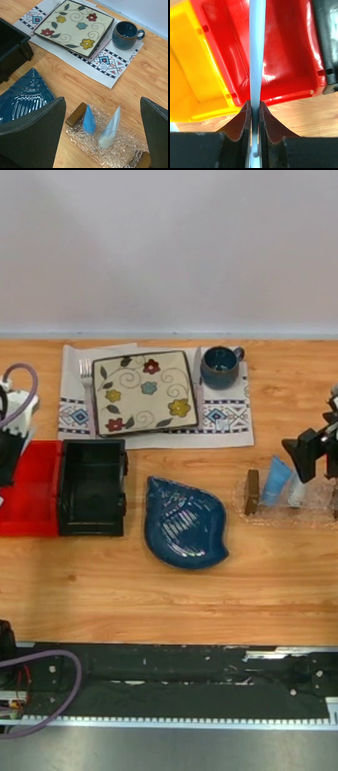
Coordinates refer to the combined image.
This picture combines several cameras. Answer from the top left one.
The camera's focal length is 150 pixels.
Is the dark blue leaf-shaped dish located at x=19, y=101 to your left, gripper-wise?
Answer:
yes
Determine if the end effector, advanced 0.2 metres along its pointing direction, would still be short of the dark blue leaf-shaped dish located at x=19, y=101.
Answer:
no
